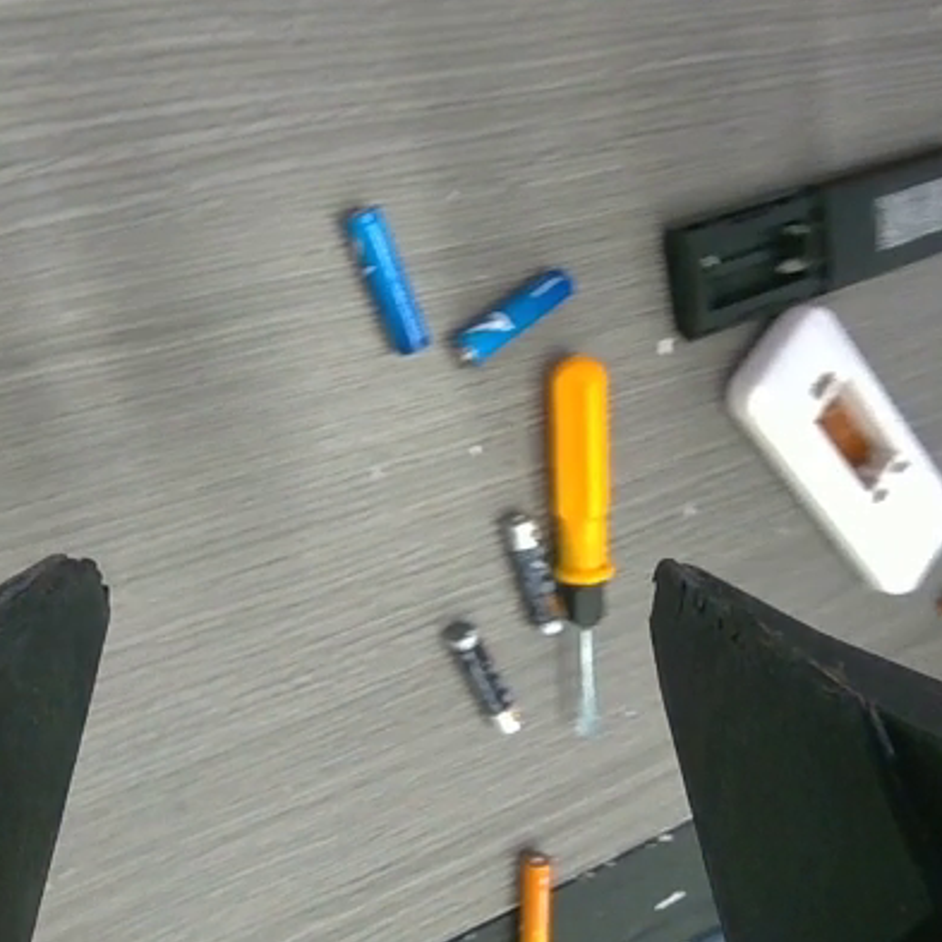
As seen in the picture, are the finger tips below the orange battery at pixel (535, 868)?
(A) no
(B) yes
(A)

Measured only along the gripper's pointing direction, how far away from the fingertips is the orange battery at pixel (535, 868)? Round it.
0.02 m.

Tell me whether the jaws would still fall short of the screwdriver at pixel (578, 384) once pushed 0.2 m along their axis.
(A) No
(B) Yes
(A)

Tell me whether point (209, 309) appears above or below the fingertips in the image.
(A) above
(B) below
(A)

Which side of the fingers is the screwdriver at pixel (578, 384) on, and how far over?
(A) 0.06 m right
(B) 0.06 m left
(A)

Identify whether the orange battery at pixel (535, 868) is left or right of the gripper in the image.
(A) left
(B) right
(B)

